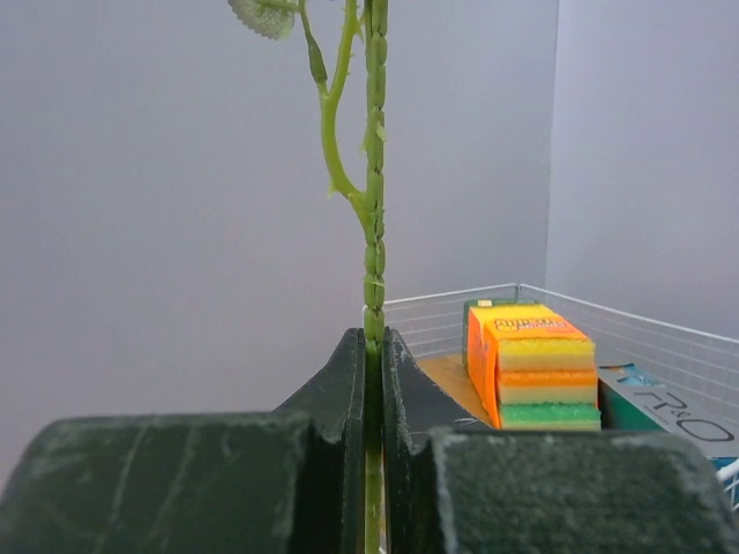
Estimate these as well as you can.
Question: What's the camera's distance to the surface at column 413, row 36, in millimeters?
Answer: Around 459mm.

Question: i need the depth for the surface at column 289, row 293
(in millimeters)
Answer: Looks like 470mm.

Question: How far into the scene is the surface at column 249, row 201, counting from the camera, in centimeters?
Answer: Estimated at 44cm.

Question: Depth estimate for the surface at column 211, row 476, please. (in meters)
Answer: Close to 0.03m.

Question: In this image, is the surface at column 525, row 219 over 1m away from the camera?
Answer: No

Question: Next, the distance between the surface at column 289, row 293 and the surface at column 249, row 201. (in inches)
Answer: That's roughly 4in.

